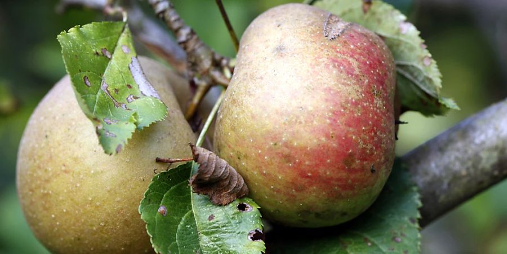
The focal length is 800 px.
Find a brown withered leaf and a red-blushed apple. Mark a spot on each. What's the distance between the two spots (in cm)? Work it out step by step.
Brown withered leaf: at (216, 178), depth ~ 24.9 cm
Red-blushed apple: at (310, 115), depth ~ 24.6 cm
Offset across the image ~ 3.5 cm
Depth offset = 24.9 - 24.6 = 0.3 cm
Total distance = sqrt(offset across the image**2 + depth offset**2) = sqrt(3.5**2 + 0.3**2) = 3.5 cm
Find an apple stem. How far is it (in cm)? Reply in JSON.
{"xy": [210, 119], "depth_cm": 27.2}
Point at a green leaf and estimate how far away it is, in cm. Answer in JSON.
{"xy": [110, 82], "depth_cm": 26.0}
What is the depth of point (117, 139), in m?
0.240
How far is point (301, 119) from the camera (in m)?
0.246
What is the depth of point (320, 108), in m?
0.246
